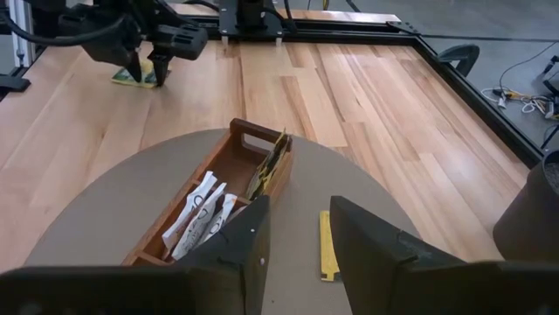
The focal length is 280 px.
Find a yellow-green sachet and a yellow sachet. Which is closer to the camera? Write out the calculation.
Yellow-green sachet: pixel (122, 79), depth ≈ 44.3 cm
Yellow sachet: pixel (326, 247), depth ≈ 28.1 cm
Comparison: 28.1 < 44.3
Closer to the camera: yellow sachet
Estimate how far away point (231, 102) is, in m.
0.431
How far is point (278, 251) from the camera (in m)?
0.275
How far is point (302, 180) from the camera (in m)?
0.337
